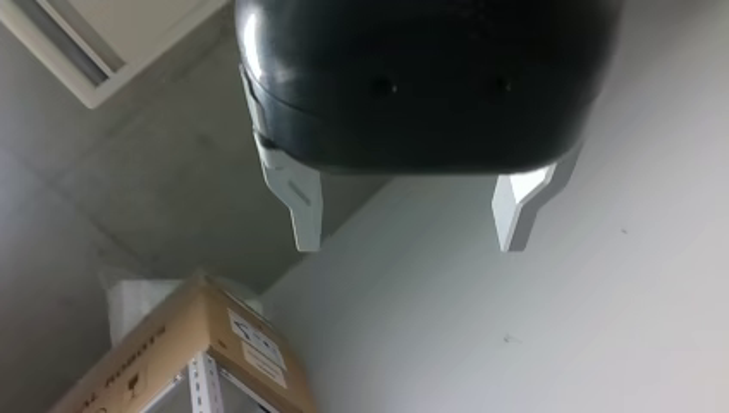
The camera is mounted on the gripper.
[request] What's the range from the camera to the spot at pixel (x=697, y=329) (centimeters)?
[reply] around 96.9 centimeters
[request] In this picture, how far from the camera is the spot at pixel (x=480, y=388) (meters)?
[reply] around 1.173 meters
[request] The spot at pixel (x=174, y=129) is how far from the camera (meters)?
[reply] around 1.836 meters
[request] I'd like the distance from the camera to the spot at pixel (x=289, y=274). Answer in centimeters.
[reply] around 216.1 centimeters
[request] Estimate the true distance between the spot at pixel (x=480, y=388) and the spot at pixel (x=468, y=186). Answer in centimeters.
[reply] around 82.3 centimeters
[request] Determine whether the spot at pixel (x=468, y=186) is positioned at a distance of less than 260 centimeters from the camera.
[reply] yep
